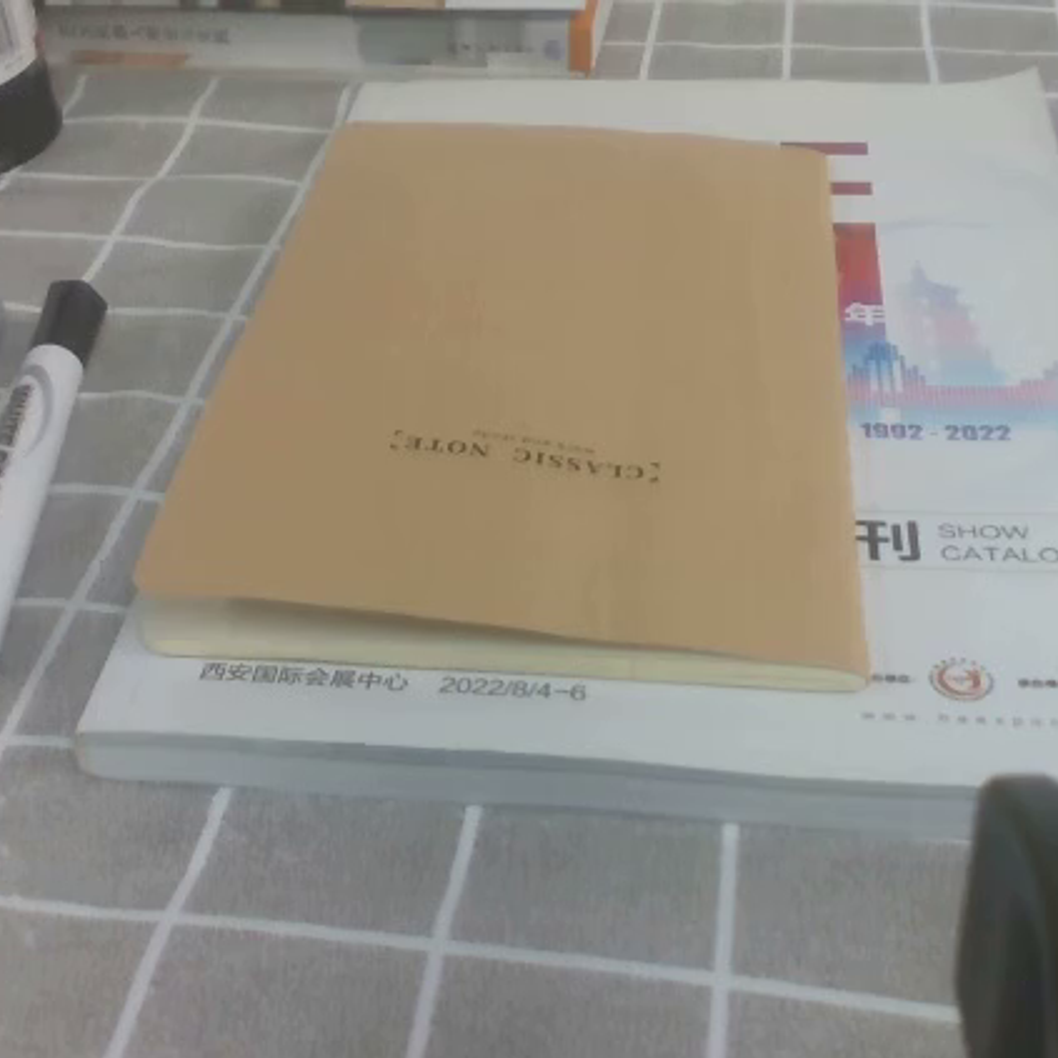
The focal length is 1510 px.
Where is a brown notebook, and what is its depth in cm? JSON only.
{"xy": [529, 413], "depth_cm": 34.2}
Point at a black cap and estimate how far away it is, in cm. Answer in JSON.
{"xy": [71, 313], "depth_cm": 39.8}
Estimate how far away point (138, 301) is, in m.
0.421
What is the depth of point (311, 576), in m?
0.298
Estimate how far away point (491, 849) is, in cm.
27.9
